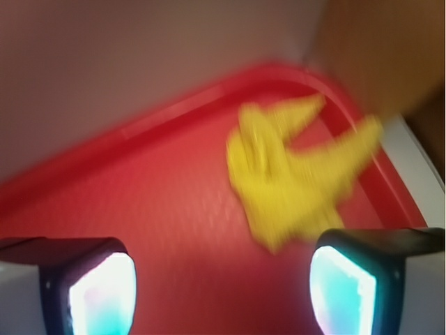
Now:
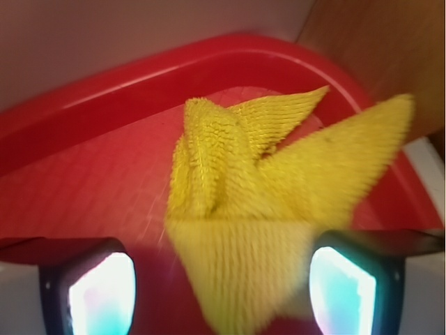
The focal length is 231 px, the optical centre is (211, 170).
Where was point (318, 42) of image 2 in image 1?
[322, 66]
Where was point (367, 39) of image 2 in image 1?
[351, 67]
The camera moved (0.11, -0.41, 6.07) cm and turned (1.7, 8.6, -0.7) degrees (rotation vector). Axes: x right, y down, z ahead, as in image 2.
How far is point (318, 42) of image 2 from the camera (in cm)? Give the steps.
In image 1: (322, 66)
Lens distortion: too large to triangulate
Depth ≈ 11.3 cm
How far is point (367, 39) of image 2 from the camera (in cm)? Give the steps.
In image 1: (351, 67)
Lens distortion: too large to triangulate
Depth ≈ 9.0 cm
